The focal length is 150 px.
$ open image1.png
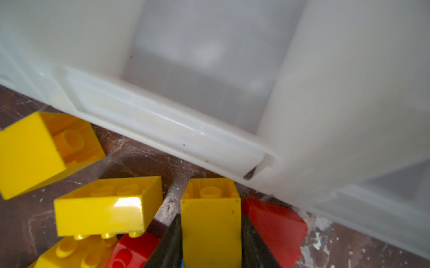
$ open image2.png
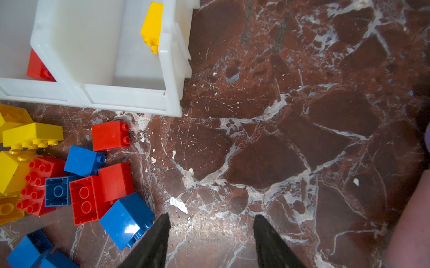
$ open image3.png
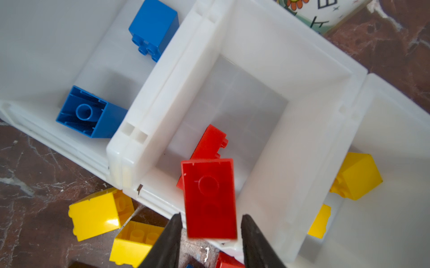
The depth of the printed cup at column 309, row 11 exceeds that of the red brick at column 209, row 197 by 0.063 m.
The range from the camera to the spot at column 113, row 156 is 0.098 m.
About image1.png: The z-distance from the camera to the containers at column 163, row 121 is 0.066 m.
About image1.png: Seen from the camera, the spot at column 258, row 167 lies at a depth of 0.069 m.
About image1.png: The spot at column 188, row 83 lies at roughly 0.104 m from the camera.
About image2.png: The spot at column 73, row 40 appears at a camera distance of 0.152 m.
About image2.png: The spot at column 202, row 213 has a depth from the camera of 0.183 m.
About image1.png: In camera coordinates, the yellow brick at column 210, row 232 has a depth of 0.079 m.
